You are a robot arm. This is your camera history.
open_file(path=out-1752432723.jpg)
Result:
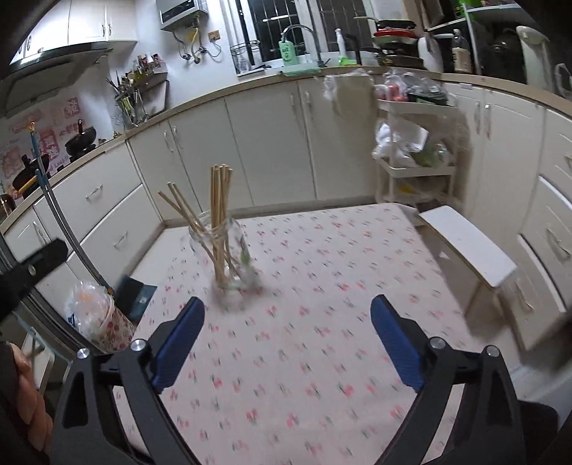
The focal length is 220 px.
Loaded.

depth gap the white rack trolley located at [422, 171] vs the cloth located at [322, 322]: 51.6 cm.
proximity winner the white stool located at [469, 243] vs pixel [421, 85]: The white stool located at [469, 243].
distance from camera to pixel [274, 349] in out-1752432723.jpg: 25.3 cm.
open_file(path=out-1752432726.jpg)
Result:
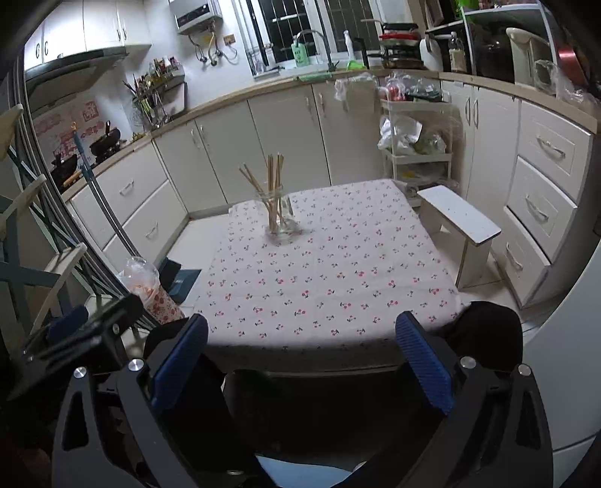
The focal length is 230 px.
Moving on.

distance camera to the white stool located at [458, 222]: 70.4 cm.
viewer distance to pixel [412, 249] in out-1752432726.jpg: 43.8 cm.
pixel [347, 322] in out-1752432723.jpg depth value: 26.4 cm.
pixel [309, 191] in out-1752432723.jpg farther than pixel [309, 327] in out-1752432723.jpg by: 95.4 cm.
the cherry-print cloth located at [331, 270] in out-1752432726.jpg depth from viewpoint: 45.2 cm.
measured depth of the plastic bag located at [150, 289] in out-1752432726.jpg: 77.2 cm.
